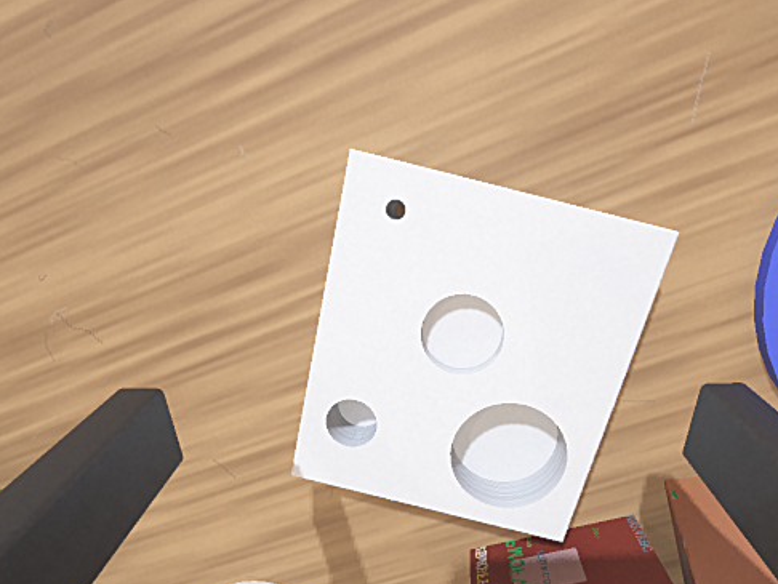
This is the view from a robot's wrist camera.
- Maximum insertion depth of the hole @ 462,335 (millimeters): 5
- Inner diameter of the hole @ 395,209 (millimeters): 5
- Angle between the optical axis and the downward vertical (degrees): 13
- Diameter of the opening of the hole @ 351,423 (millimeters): 13
